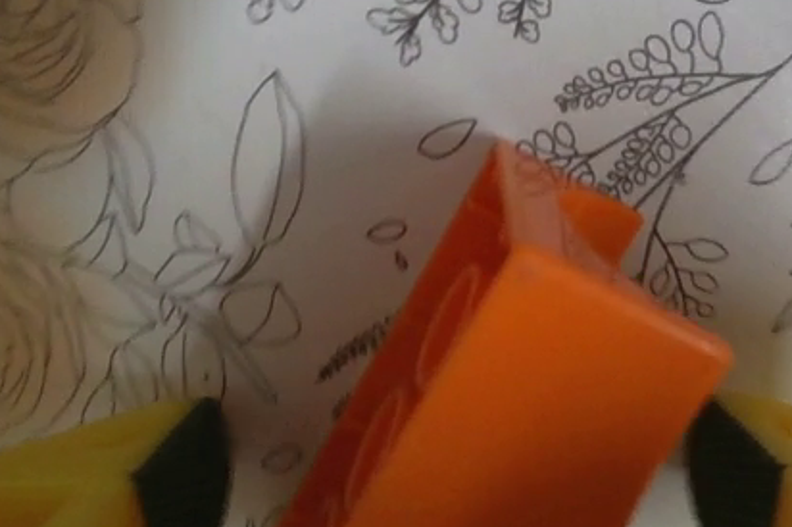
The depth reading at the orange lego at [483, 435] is 0.058 meters.
